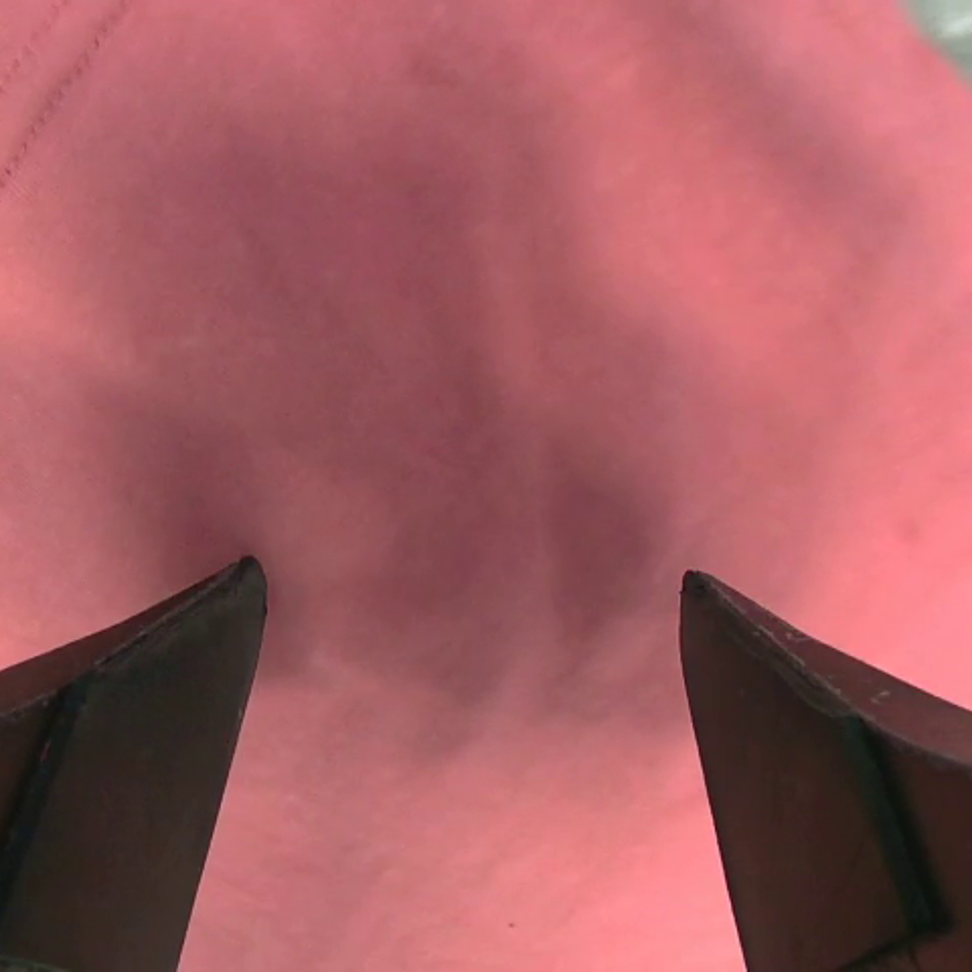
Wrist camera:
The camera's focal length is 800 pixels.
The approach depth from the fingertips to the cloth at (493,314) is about 1.4 in.
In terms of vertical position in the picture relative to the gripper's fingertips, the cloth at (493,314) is further up.
